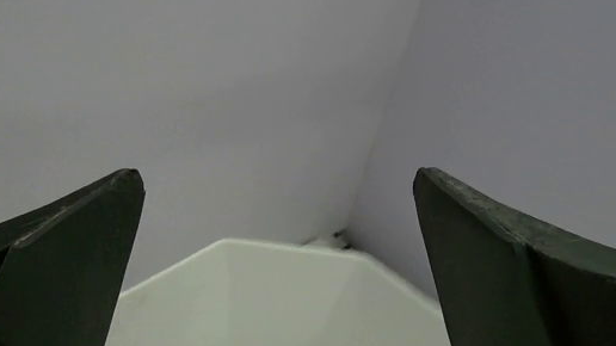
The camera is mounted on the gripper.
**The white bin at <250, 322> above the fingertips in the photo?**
No.

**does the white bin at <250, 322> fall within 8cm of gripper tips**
No.

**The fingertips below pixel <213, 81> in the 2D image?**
Yes.

